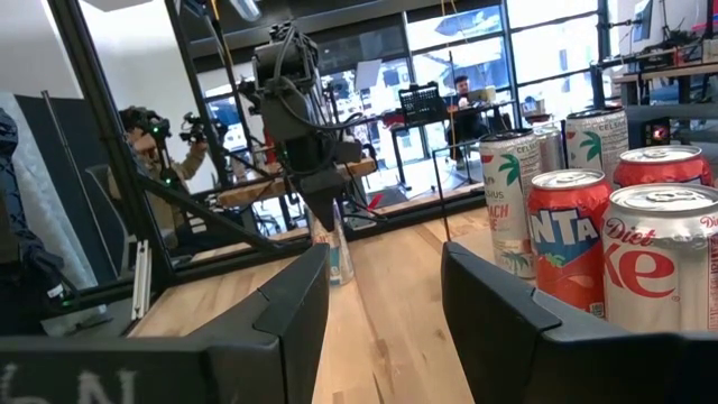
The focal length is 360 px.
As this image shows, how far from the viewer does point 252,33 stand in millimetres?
3323

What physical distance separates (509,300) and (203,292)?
0.682 metres

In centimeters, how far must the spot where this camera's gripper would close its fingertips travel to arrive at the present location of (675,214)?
18.8

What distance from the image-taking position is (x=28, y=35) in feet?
6.897

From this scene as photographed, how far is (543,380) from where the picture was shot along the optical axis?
0.212ft

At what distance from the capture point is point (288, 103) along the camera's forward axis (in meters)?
0.430

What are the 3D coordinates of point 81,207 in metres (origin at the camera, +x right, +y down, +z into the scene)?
(-1.606, 0.008, 2.084)

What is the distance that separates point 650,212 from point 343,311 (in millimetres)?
373

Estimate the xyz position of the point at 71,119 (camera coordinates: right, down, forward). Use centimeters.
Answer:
(-167.0, -49.8, 209.0)

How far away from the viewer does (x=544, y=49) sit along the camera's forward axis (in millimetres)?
3548

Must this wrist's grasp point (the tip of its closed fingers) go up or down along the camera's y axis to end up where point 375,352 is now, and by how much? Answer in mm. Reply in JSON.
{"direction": "down", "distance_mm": 144}

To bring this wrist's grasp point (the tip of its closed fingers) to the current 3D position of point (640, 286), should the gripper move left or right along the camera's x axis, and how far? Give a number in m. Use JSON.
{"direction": "right", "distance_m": 0.153}

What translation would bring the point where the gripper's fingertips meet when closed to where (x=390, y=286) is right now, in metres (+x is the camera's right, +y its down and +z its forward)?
(0.034, 0.100, 0.424)

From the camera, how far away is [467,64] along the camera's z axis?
11.630 ft

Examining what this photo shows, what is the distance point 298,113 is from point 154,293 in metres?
0.508

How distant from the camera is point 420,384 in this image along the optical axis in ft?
1.140

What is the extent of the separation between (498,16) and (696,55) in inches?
62.62

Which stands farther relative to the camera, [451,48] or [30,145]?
[451,48]

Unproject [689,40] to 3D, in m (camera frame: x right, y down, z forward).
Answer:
(2.520, -1.261, 2.775)

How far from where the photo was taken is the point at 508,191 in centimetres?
33.6

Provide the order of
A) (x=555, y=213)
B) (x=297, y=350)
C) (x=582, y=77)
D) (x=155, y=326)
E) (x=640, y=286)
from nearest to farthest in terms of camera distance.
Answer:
1. (x=297, y=350)
2. (x=640, y=286)
3. (x=555, y=213)
4. (x=155, y=326)
5. (x=582, y=77)

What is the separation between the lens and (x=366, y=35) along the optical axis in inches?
135.59

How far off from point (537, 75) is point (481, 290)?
13.491 ft

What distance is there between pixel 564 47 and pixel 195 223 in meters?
3.958

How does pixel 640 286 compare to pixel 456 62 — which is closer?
pixel 640 286

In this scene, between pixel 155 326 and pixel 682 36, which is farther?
pixel 682 36

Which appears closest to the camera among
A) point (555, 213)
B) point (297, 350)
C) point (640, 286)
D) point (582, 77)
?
point (297, 350)
